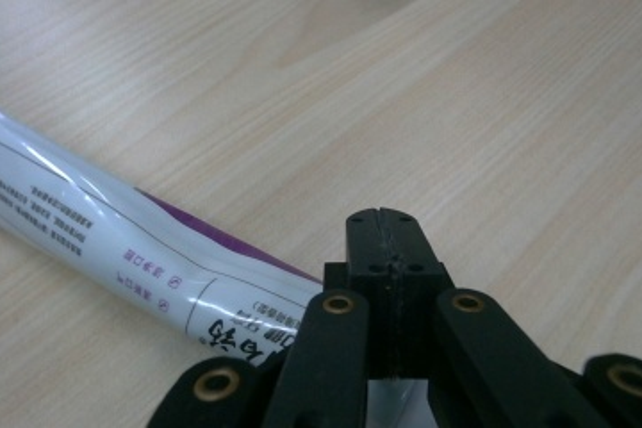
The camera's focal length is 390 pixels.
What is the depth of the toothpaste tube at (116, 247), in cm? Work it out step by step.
True span ≈ 3.3 cm
Opposite edges: (99, 282), (145, 194)
Span in the image = √((145 − 99)² + (282 − 194)²) = 99 px
Distance = focal length × true span / span in the image = 390 × 3.3 / 99 = 13.0 cm
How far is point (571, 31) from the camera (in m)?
0.181
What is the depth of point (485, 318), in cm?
6.6
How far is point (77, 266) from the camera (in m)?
0.128
